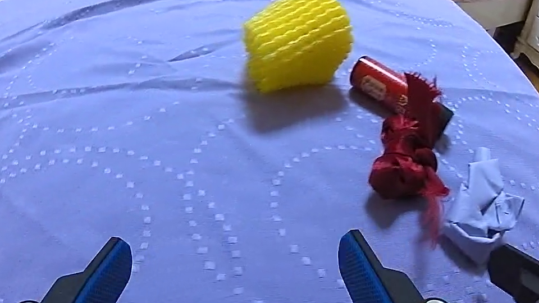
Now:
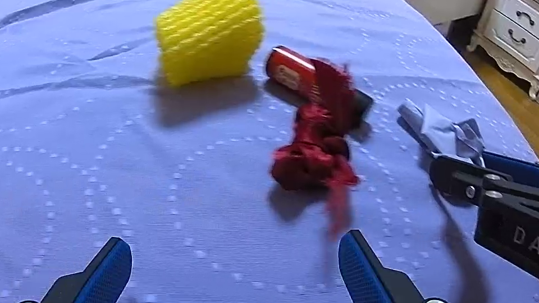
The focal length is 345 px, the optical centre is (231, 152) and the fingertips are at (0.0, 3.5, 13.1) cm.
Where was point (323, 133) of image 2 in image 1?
[414, 145]
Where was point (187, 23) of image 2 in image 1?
[281, 31]
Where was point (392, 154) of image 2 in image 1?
[468, 165]
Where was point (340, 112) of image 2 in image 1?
[429, 125]
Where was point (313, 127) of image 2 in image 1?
[404, 138]
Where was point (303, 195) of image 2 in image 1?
[398, 205]
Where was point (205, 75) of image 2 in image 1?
[295, 82]
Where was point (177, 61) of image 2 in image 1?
[273, 68]
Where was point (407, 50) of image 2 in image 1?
[472, 62]
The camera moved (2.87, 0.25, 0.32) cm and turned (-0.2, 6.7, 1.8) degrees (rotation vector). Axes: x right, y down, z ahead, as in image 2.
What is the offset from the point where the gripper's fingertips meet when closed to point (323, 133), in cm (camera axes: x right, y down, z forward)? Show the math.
Same point in image 1: (414, 145)
Lens distortion: too large to triangulate
Depth by eye: about 16.5 cm
Right of the camera = (x - centre x) * depth / focal length = (323 - 231) * 16.5 / 345 = 4.4 cm
Down from the camera = (y - centre y) * depth / focal length = (133 - 152) * 16.5 / 345 = -0.9 cm
Offset = (right, down, depth) - fingertips = (4.4, -0.9, 16.5) - (0.0, 3.5, 13.1) = (4.4, -4.4, 3.4) cm
Between the fingers? no
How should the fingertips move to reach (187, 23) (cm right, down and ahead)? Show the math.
Same point in image 1: (281, 31)
Lens distortion: too large to triangulate
Depth by eye: about 18.1 cm
Right of the camera: about -2.4 cm
Down from the camera: about -7.2 cm
Offset = (right, down, depth) - fingertips = (-2.4, -7.2, 18.1) - (0.0, 3.5, 13.1) = (-2.4, -10.7, 5.0) cm
Between the fingers? no
